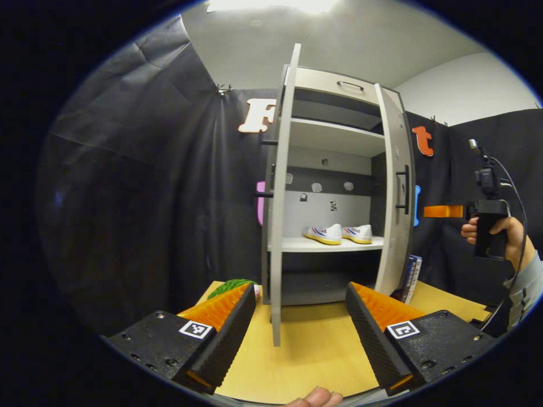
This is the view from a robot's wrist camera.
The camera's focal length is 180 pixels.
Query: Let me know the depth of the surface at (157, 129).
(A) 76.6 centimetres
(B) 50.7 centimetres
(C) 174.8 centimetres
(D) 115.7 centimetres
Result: B
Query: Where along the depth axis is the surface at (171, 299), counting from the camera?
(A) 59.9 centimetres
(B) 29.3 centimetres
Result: A
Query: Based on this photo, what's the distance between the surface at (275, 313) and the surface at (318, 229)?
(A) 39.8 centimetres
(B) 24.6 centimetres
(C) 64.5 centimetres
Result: A
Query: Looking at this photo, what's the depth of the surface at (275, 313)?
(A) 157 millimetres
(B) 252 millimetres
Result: B
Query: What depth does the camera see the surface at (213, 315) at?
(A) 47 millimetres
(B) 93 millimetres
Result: B
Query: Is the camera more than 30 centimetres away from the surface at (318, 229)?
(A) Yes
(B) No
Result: A
